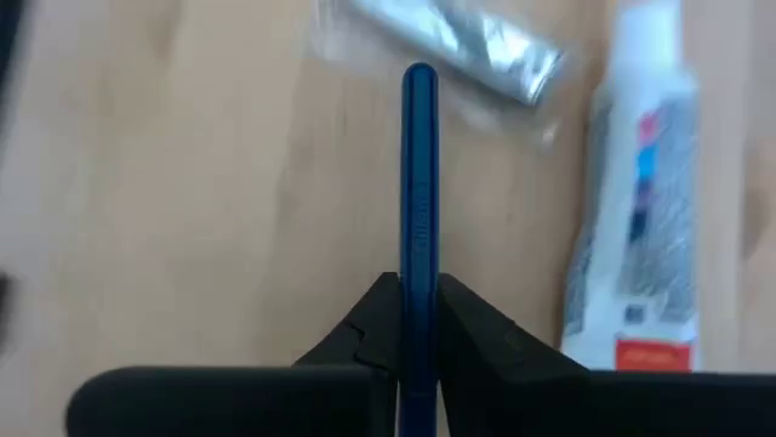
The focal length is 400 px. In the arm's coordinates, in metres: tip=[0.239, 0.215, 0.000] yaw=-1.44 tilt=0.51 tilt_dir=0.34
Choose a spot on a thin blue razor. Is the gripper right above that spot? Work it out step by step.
Thin blue razor: pixel (420, 182)
Going straight down, the gripper lands at: (424, 287)
Gap right in the picture: about -0.001 m
Gap up in the picture: about 0.026 m
Picture right, in the arm's axes = (cos(yaw), sin(yaw)) = (cos(-1.44), sin(-1.44)) = (0.130, -0.991)
Picture up, in the arm's axes = (-sin(yaw), cos(yaw)) = (0.991, 0.130)
Move = gap right * picture right + gap up * picture up = -0.001 * (0.130, -0.991) + 0.026 * (0.991, 0.130) = (0.026, 0.004) m
Target = tip + move = (0.239, 0.215) + (0.026, 0.004) = (0.265, 0.219) m
Distance to move = sqrt(0.026^2 + 0.004^2) = 0.026 m
Lined up (within 0.02 m)? 0.026 >= 0.02, so no
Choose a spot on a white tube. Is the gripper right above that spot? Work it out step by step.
White tube: pixel (637, 182)
Going straight down, the gripper lands at: (424, 287)
Gap right in the picture: about 0.056 m
Gap up in the picture: about 0.028 m
Picture right, in the arm's axes = (cos(yaw), sin(yaw)) = (cos(-1.44), sin(-1.44)) = (0.130, -0.991)
Picture up, in the arm's axes = (-sin(yaw), cos(yaw)) = (0.991, 0.130)
Move = gap right * picture right + gap up * picture up = 0.056 * (0.130, -0.991) + 0.028 * (0.991, 0.130) = (0.035, -0.052) m
Target = tip + move = (0.239, 0.215) + (0.035, -0.052) = (0.274, 0.163) m
Distance to move = sqrt(0.035^2 + (-0.052)^2) = 0.063 m
Lined up (within 0.02 m)? 0.063 >= 0.02, so no
